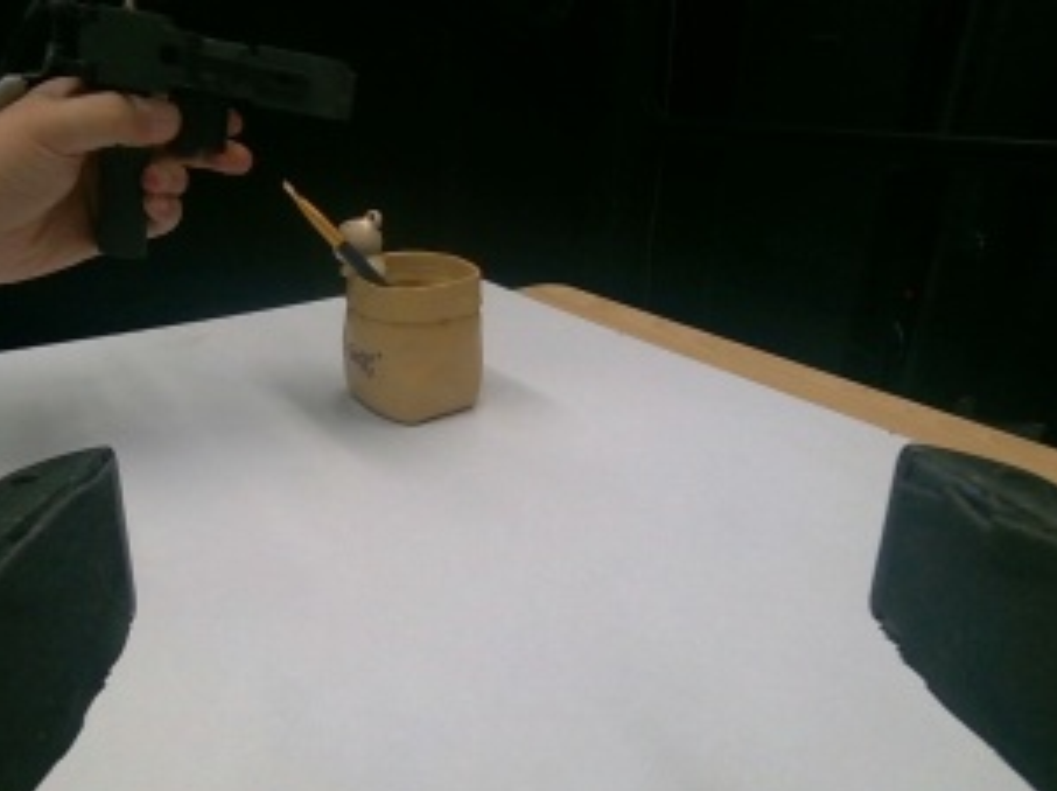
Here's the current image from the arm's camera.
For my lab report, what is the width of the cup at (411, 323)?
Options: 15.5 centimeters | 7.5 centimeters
7.5 centimeters
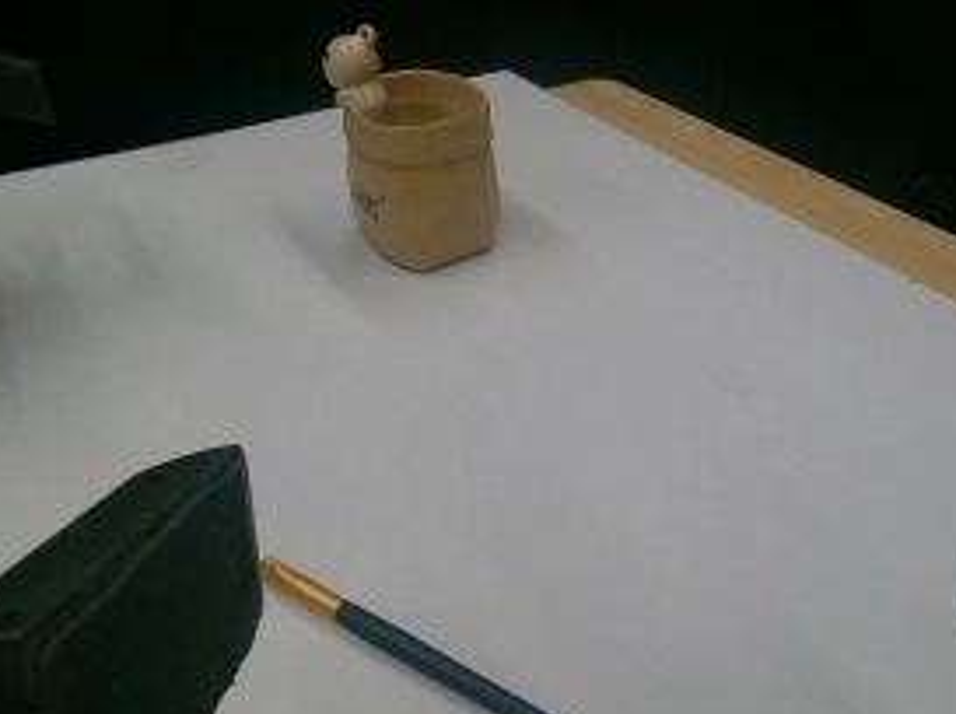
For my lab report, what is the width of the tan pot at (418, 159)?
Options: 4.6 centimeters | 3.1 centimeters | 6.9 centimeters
6.9 centimeters
